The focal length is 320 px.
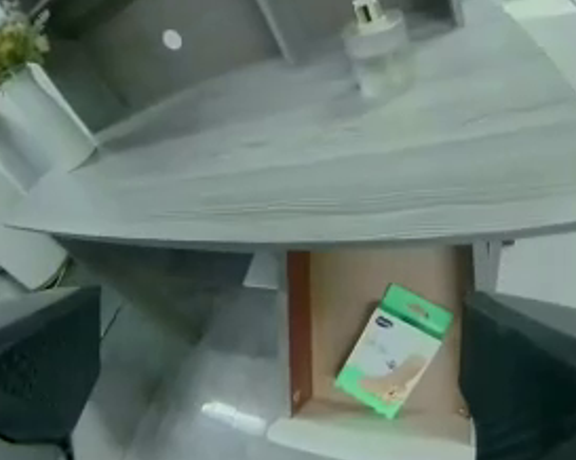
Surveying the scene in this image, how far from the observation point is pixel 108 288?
2.686ft

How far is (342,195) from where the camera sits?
242 mm

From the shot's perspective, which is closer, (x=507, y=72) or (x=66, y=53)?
(x=507, y=72)

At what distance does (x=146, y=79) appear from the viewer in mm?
686

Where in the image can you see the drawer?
(361, 437)

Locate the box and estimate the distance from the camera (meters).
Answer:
(393, 351), 0.316 meters

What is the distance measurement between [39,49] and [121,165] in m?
0.332

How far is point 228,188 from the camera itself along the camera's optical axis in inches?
12.27

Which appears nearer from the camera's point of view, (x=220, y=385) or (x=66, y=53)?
(x=66, y=53)

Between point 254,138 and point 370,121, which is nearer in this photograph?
point 370,121

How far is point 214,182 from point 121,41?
57.3cm

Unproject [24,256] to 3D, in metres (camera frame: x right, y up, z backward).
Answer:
(-1.057, -0.168, -1.094)

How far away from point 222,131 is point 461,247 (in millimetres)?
320

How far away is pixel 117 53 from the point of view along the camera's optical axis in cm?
64.1

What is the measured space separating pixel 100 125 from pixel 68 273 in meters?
0.801

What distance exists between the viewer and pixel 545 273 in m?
0.771

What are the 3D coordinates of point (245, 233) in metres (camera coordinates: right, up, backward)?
(-0.034, -0.003, -0.261)

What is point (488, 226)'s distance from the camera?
17.4cm

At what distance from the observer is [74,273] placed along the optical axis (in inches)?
48.08
